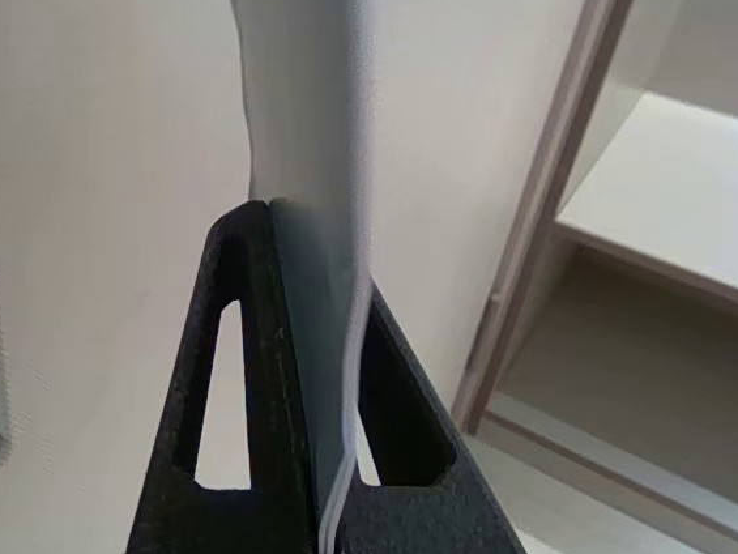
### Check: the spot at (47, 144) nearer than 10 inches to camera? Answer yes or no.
yes

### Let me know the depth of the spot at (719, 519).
50.1 inches

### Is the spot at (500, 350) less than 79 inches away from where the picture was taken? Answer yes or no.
yes

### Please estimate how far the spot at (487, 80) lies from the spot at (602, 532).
32.5 inches

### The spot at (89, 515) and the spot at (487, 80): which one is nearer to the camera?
the spot at (89, 515)

